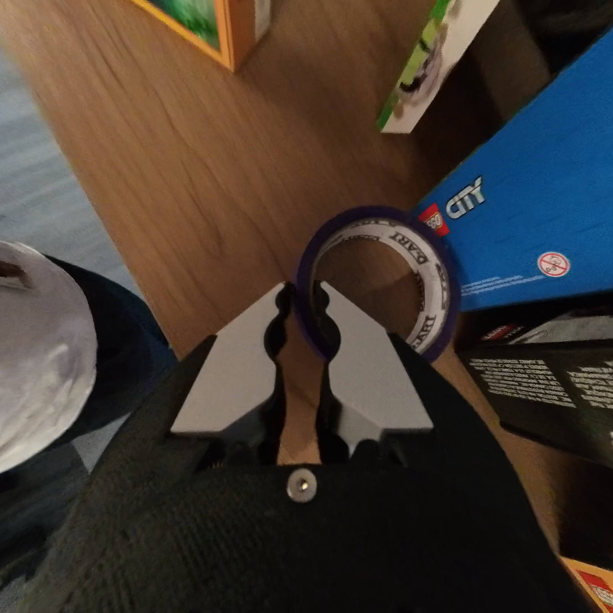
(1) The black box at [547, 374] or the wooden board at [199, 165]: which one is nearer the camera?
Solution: black box
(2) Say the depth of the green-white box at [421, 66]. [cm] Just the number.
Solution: 13.2
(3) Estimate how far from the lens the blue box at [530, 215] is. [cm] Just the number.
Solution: 10.8
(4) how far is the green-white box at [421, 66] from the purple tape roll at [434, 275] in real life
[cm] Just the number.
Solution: 10.9
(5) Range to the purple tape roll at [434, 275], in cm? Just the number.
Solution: 15.6
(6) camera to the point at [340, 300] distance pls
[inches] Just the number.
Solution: 4.5
